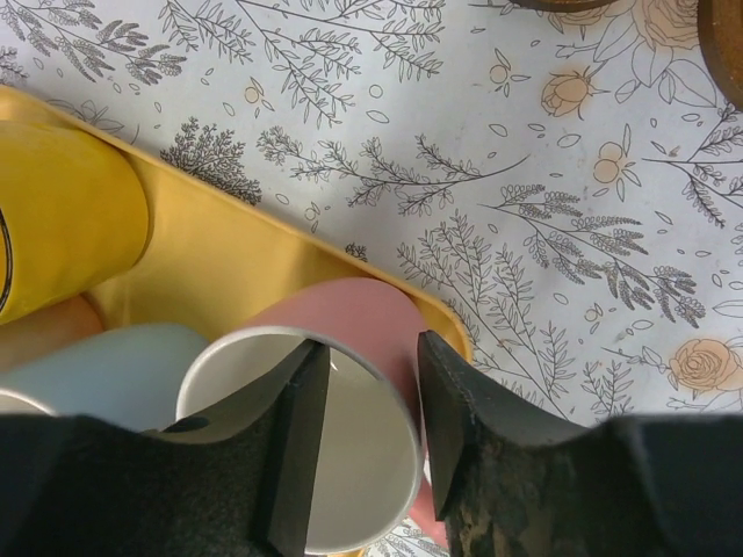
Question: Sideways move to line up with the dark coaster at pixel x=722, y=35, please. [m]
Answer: right 0.132 meters

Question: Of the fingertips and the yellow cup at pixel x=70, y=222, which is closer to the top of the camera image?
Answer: the yellow cup at pixel x=70, y=222

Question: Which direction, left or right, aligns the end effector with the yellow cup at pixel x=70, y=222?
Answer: left

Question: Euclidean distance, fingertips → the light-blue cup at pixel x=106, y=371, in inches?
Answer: 4.7 inches

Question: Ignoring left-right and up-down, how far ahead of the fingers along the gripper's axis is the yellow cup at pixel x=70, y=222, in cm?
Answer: 6.1 centimeters

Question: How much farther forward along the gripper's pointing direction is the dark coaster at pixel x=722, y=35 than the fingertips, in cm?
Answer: 10.1 centimeters

